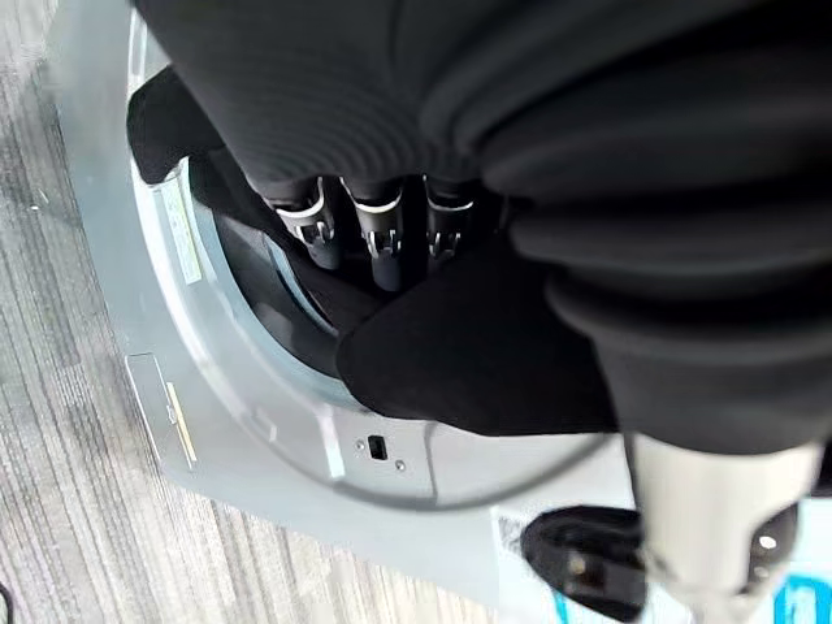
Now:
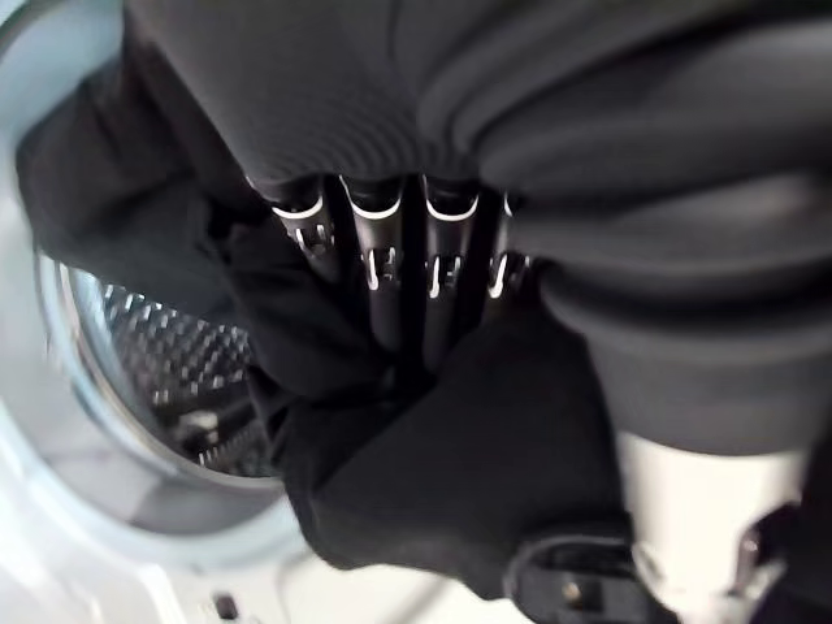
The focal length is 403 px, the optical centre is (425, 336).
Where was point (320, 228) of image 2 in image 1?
on the gripper
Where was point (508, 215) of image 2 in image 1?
on the gripper
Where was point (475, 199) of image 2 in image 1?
on the gripper
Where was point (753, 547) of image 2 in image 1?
on the gripper
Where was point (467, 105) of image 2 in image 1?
on the gripper
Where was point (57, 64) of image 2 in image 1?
out of view
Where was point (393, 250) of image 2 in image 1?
on the gripper
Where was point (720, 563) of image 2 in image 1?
on the gripper
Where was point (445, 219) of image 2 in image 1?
on the gripper
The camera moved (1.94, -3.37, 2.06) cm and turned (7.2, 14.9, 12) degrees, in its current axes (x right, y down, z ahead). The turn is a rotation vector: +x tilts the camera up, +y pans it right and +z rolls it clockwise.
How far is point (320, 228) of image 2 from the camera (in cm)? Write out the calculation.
Same point in image 1: it moves with the camera, so can't triangulate
Estimated depth: about 10.0 cm
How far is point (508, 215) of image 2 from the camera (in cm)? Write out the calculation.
Same point in image 1: it moves with the camera, so can't triangulate
Estimated depth: about 9.0 cm
